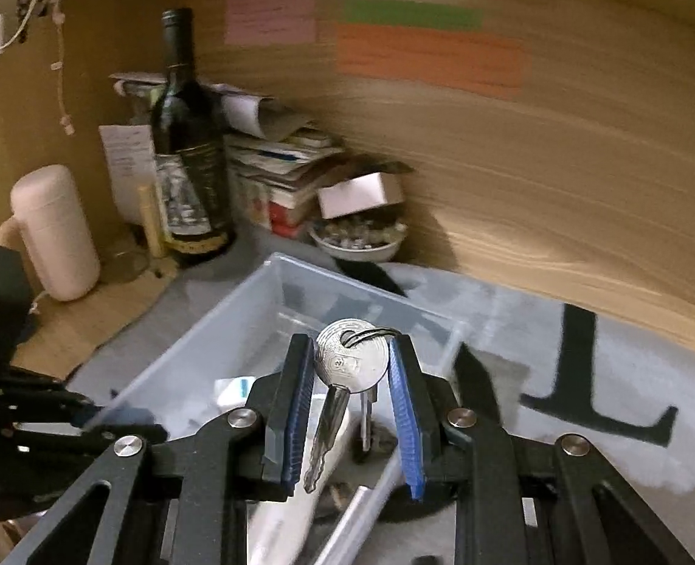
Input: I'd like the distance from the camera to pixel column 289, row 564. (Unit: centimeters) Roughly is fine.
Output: about 17 cm
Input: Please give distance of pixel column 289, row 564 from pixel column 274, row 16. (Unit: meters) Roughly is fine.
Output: about 0.53 m
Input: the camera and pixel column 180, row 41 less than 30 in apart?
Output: yes
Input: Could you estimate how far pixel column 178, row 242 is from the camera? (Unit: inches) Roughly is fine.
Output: about 14 in
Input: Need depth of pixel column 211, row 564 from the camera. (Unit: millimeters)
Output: about 42 mm
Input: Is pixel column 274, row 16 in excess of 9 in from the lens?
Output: yes
